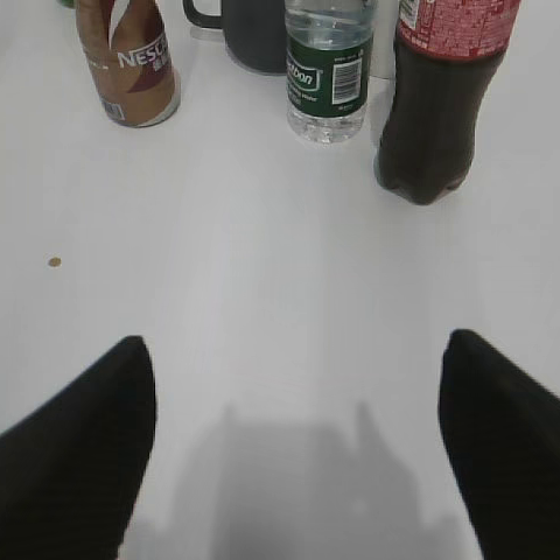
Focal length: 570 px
The side-to-side move that centers the gripper on the dark cola bottle @ (441, 95) is 7.7 cm right.
The gripper's remaining advance to be level with the dark cola bottle @ (441, 95) is 20.7 cm.
To point right at the dark cola bottle @ (441, 95), the image-frame shift for the gripper is up.
